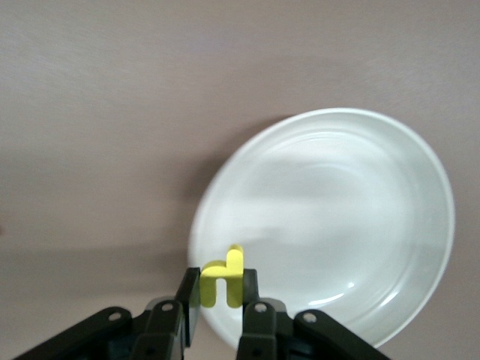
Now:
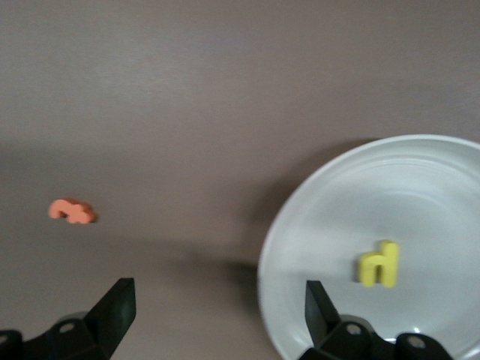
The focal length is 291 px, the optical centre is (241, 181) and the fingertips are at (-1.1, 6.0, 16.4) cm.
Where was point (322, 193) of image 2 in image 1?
[249, 170]
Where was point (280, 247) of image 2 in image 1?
[214, 220]
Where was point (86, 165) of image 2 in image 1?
out of view
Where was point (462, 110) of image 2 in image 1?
[365, 83]
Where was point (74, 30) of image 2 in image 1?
out of view
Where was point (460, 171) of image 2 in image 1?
[368, 140]
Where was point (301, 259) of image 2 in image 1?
[236, 230]
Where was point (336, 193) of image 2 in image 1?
[262, 170]
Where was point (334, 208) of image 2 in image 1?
[262, 183]
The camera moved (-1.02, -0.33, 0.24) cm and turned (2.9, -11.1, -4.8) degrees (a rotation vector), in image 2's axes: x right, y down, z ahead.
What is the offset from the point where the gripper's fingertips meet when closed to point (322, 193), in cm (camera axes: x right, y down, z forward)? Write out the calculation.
Same point in image 1: (249, 170)
Lens distortion: small
With the camera's turn undone = (249, 170) rotated by (-2.9, 11.1, 4.8) degrees = (307, 188)
Parallax in x = 307 - 322 = -15 px
Pixels from centre = 307 - 241 = 66 px
Depth = (focal length * move right - pixels from centre * move ahead) / parallax = (291 * (-1.02) - 66 * 0.24) / (-15) = (-296.82 - 15.84) / (-15) = -312.66 / (-15) = 20.8 cm
Right of the camera = (x - centre x) * depth / focal length = (322 - 241) * 20.8 / 291 = 5.8 cm
Down from the camera = (y - centre y) * depth / focal length = (193 - 181) * 20.8 / 291 = 0.9 cm
From the fingertips = (right, down, depth) - fingertips = (5.8, 0.9, 20.8) - (-1.1, 6.0, 16.4) = (6.9, -5.1, 4.4) cm
Between the fingers? no
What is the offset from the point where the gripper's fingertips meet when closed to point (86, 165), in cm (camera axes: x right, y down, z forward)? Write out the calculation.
Same point in image 1: out of view, so can't triangulate
Estimated depth ≈ 22.0 cm
Right of the camera = (x - centre x) * depth / focal length = (86 - 241) * 22.0 / 291 = -11.7 cm
Down from the camera = (y - centre y) * depth / focal length = (165 - 181) * 22.0 / 291 = -1.2 cm
From the fingertips = (right, down, depth) - fingertips = (-11.7, -1.2, 22.0) - (-1.1, 6.0, 16.4) = (-10.6, -7.2, 5.6) cm
Between the fingers? no
